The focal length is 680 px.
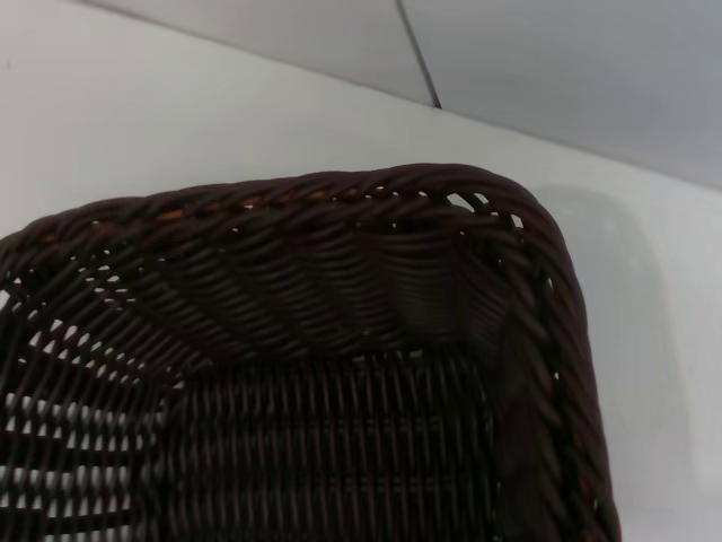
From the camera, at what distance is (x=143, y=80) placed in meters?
0.37

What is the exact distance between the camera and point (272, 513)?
0.27 metres

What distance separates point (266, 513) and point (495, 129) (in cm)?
18.8

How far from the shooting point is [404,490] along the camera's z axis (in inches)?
10.32

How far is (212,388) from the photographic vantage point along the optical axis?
296mm

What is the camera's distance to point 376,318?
264mm

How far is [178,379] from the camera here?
0.984 ft

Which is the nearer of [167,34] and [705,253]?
[705,253]

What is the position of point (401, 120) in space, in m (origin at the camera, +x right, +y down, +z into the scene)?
(0.015, -0.071, 0.318)

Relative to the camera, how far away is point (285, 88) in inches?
13.41

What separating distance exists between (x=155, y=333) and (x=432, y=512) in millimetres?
129

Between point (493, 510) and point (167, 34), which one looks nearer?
point (493, 510)

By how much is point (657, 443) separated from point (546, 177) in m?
0.11

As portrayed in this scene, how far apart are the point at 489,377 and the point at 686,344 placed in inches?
2.91

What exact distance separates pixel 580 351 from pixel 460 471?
0.371 feet

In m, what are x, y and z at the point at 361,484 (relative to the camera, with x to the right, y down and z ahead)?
(-0.003, 0.082, 0.266)

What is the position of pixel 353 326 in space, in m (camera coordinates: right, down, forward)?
(-0.006, 0.021, 0.270)

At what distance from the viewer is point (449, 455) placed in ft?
0.86

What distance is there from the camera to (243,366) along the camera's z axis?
29.5 centimetres

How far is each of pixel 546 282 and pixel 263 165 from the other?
0.631ft

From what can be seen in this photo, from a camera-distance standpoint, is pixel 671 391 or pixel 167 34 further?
pixel 167 34
